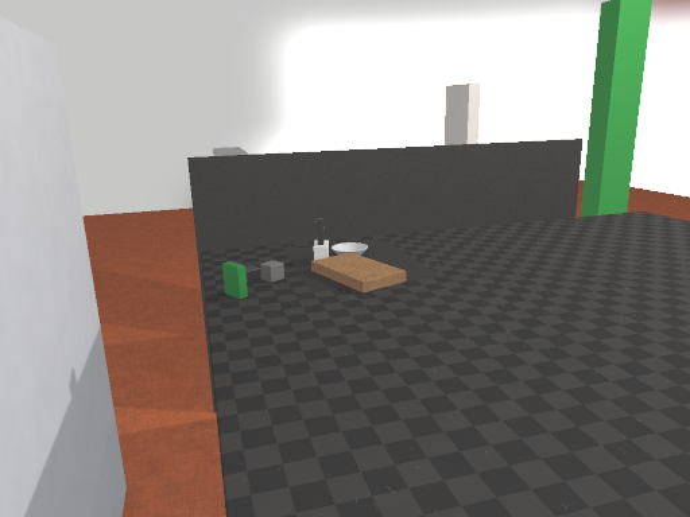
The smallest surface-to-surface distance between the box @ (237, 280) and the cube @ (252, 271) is 1.7 inches.
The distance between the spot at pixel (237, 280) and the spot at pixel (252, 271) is 3.5 inches.
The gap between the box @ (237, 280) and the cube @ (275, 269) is 3.2 inches.
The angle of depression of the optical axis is 16 deg.
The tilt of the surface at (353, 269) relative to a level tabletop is 1 deg.
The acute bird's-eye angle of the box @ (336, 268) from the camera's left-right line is 54 deg.
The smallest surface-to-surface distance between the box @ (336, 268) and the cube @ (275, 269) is 2.7 inches.
